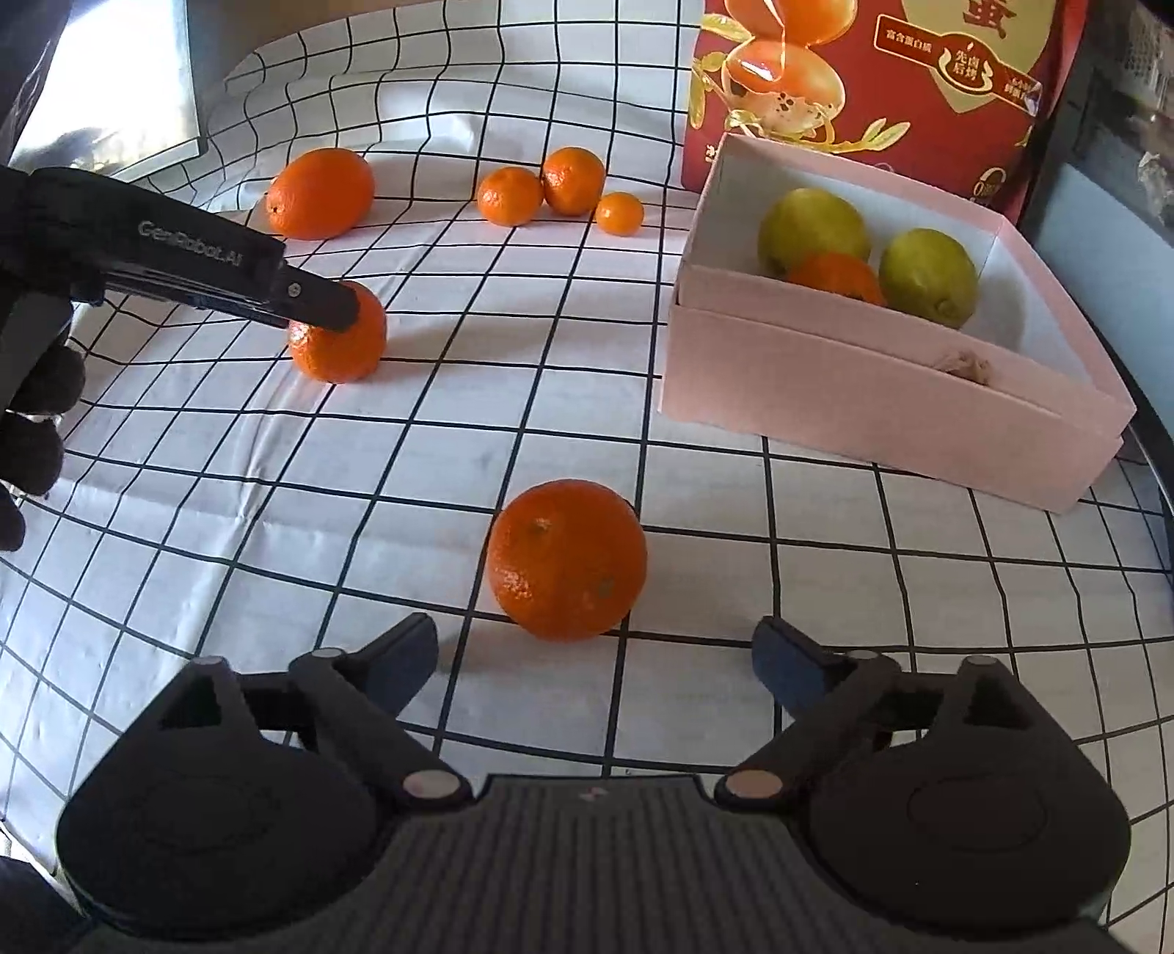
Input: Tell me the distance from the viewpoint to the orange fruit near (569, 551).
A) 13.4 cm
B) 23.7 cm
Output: A)
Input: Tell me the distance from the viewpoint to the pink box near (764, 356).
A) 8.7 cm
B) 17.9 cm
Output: B)
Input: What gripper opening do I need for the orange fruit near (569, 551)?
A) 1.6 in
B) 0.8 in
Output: A)
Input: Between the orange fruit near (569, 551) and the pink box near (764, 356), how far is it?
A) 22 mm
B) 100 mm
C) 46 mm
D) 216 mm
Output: B)
